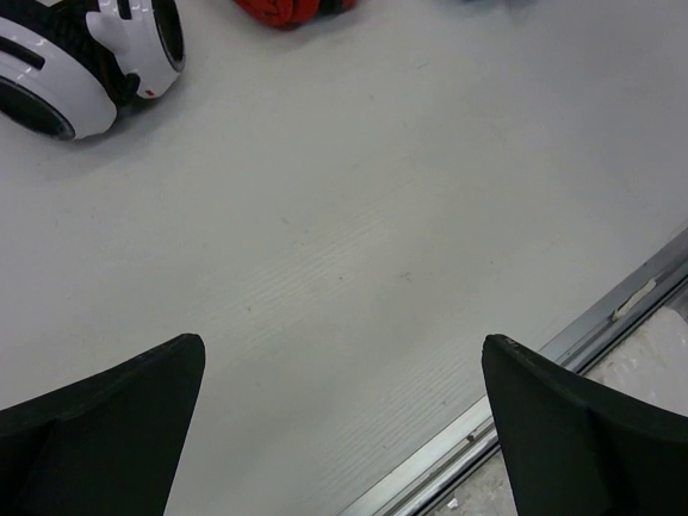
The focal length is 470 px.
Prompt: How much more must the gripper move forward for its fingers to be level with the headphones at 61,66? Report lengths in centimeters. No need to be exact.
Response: ~21 cm

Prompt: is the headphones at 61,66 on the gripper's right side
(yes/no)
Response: no

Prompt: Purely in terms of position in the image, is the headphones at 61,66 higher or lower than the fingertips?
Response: higher

